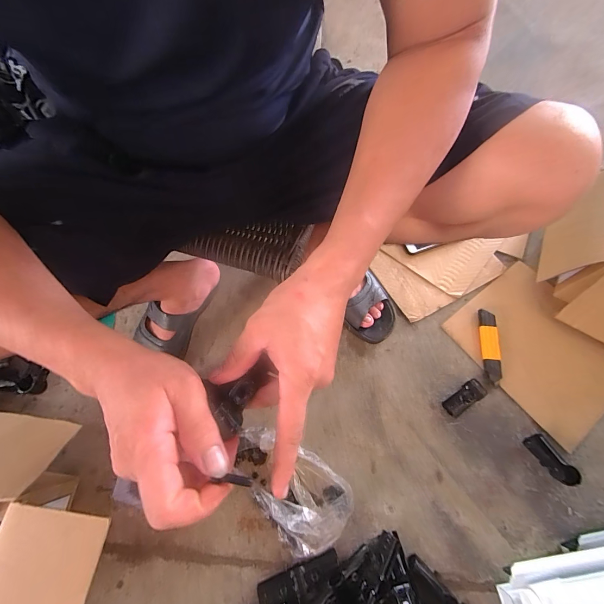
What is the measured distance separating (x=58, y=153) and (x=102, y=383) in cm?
28.2

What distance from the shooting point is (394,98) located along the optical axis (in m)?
0.27

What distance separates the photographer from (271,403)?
278 mm

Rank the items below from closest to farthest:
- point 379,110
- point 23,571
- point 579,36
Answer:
point 379,110, point 23,571, point 579,36

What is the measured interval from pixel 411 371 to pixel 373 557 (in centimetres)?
31.1

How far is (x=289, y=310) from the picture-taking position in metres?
0.24

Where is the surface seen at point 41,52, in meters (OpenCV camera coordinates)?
(-0.188, -0.180, 0.219)

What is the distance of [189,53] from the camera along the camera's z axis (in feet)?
0.73

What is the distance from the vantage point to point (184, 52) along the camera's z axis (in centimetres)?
22.0

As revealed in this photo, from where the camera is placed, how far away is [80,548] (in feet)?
1.30

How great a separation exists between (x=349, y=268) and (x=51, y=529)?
1.681ft

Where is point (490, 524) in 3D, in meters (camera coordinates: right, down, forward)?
(0.321, 0.379, 0.517)

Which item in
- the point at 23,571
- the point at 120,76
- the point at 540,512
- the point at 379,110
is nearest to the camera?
the point at 120,76

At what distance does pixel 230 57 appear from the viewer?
0.23 m

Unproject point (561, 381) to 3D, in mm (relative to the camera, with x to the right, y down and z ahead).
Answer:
(497, 153, 582)

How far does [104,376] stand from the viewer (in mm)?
239

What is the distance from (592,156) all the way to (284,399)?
33.9 cm

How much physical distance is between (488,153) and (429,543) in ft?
1.93

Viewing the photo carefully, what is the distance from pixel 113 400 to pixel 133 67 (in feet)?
0.81

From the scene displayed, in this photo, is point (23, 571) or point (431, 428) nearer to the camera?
point (23, 571)

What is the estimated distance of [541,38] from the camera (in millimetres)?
1200

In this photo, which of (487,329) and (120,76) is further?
(487,329)

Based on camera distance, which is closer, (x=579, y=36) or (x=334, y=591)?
(x=334, y=591)
